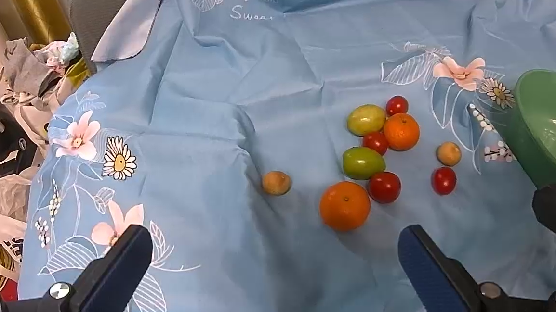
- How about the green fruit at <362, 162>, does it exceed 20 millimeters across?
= yes
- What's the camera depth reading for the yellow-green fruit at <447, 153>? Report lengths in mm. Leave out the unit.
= 281
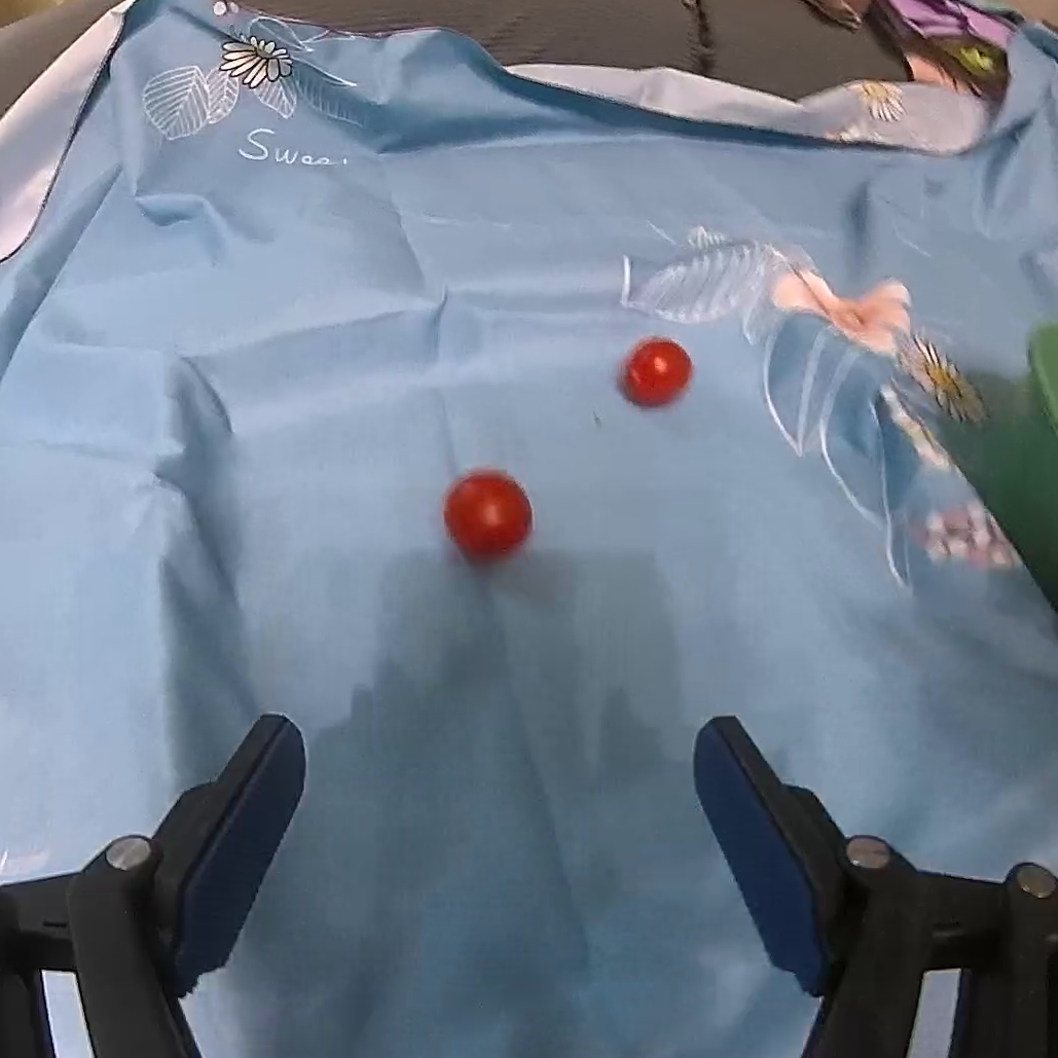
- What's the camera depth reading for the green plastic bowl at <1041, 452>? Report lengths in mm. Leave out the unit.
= 162
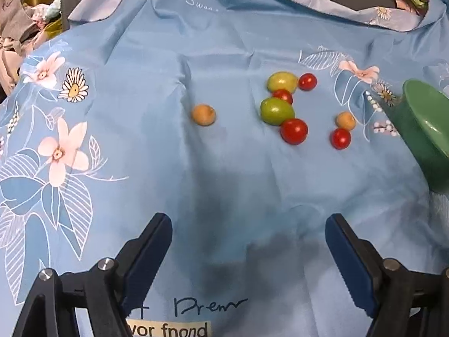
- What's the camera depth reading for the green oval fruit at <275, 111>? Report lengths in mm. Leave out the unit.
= 274
